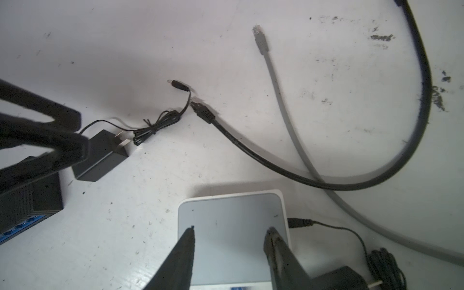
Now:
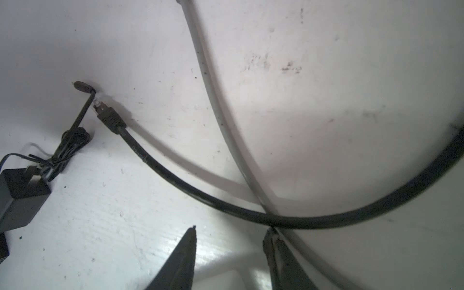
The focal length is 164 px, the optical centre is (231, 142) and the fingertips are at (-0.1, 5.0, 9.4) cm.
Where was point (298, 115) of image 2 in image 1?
[330, 126]
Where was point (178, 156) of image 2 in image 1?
[252, 140]
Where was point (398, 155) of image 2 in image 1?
[382, 152]
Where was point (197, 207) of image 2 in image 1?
[264, 173]
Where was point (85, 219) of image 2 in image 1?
[163, 178]
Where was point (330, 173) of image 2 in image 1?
[349, 159]
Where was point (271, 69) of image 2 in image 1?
[315, 100]
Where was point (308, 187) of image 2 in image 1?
[338, 166]
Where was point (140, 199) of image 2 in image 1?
[218, 166]
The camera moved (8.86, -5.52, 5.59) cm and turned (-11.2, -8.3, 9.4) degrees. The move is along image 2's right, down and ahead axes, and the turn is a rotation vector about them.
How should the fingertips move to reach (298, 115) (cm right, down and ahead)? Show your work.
Match in image 1: (330, 126)
Lens distortion: small
Corrected for the turn = (330, 126) rotated by (11.2, 8.3, -9.4) degrees = (365, 68)
Disparity in x = 365 - 298 = 67 px
Pixels from centre = 365 - 231 = 134 px
Depth = (focal length × move right - pixels from centre × move ahead) / disparity = (164 × 8.86 - 134 × 5.59) / 67 = (1453.04 - 749.06) / 67 = 703.98 / 67 = 10.5 cm
Right of the camera = (x - centre x) × depth / focal length = (298 - 231) × 10.5 / 164 = 4.3 cm
Down from the camera = (y - centre y) × depth / focal length = (115 - 142) × 10.5 / 164 = -1.7 cm
From the fingertips = (right, down, depth) - fingertips = (4.3, -1.7, 10.5) - (-0.1, 5.0, 9.4) = (4.4, -6.7, 1.1) cm
Would closing now pinch that exact spot? no
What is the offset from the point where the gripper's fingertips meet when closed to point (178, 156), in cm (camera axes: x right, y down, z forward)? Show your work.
Match in image 1: (252, 140)
Lens distortion: small
Corrected for the turn = (252, 140) rotated by (11.2, 8.3, -9.4) degrees = (274, 101)
Disparity in x = 274 - 178 = 96 px
Pixels from centre = 274 - 231 = 43 px
Depth = (focal length × move right - pixels from centre × move ahead) / disparity = (164 × 8.86 - 43 × 5.59) / 96 = (1453.04 - 240.37) / 96 = 1212.67 / 96 = 12.6 cm
Right of the camera = (x - centre x) × depth / focal length = (178 - 231) × 12.6 / 164 = -4.1 cm
Down from the camera = (y - centre y) × depth / focal length = (156 - 142) × 12.6 / 164 = 1.1 cm
From the fingertips = (right, down, depth) - fingertips = (-4.1, 1.1, 12.6) - (-0.1, 5.0, 9.4) = (-4.0, -3.9, 3.2) cm
Would closing now pinch that exact spot? no
